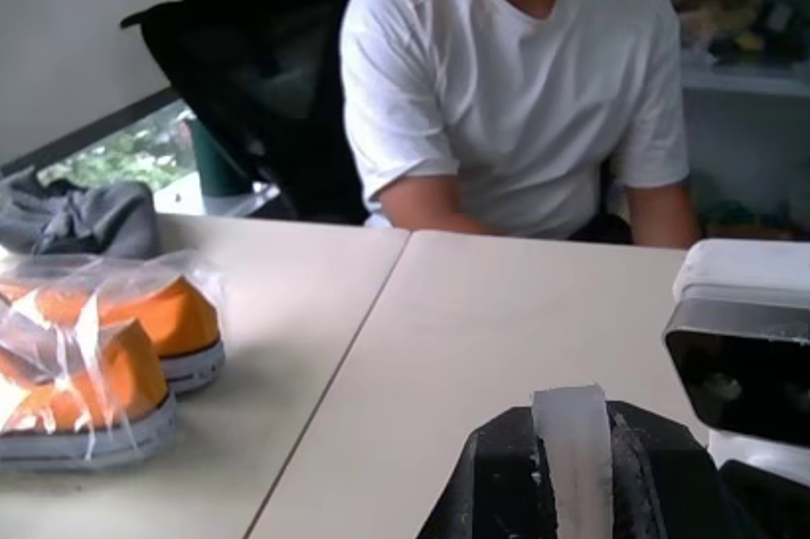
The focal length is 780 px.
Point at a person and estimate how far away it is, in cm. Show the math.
Pixel: (512, 76)
Edges: (342, 73), (680, 73)
Apparent size = 680 − 342 = 338 px
Actual size ≈ 44.9 cm
Distance from the camera = focal length × actual size ÷ apparent size = 780 × 44.9 ÷ 338 = 103.6 cm
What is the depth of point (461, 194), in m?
1.024
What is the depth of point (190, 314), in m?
0.497
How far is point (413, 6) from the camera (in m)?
0.903
